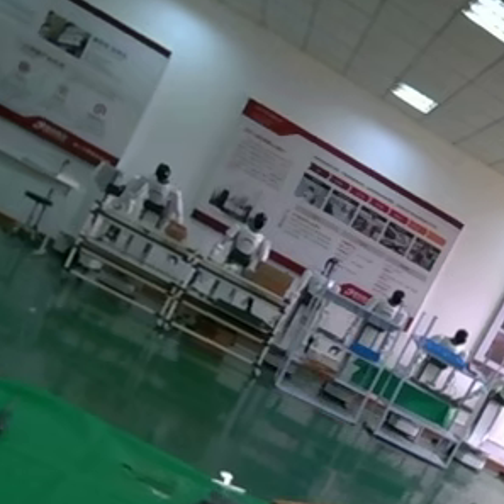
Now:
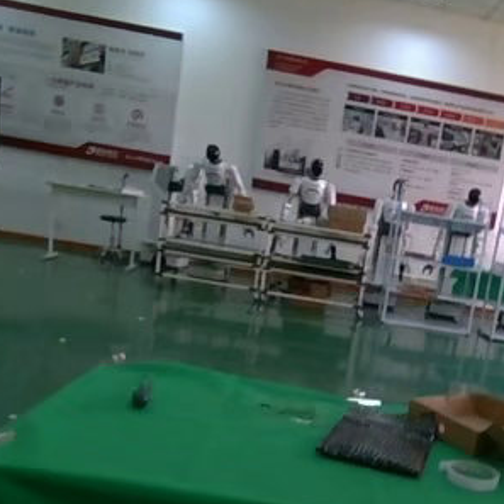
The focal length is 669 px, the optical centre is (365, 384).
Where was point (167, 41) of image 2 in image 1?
[153, 53]
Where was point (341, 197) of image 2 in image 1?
[274, 256]
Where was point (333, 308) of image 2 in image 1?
[232, 358]
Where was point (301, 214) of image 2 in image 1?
[230, 259]
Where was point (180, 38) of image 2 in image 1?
[168, 55]
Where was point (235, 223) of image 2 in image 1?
[161, 246]
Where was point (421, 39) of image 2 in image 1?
[392, 141]
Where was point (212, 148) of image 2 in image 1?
[164, 167]
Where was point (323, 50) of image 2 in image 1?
[300, 116]
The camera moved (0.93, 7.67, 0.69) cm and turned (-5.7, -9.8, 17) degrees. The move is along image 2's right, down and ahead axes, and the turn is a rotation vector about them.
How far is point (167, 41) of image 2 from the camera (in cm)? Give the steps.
Match in image 1: (153, 53)
Lens distortion: small
Corrected for the turn = (153, 53) rotated by (5.7, 9.8, -17) degrees = (169, 48)
Shift in y = 48 - 41 = 7 px, too small to triangulate
Estimated depth ≈ 701.3 cm
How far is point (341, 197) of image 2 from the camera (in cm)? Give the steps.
Match in image 1: (274, 256)
Lens distortion: small
Corrected for the turn = (274, 256) rotated by (5.7, 9.8, -17) degrees = (343, 204)
Shift in y = 204 - 197 = 7 px, too small to triangulate
Estimated depth ≈ 761.5 cm
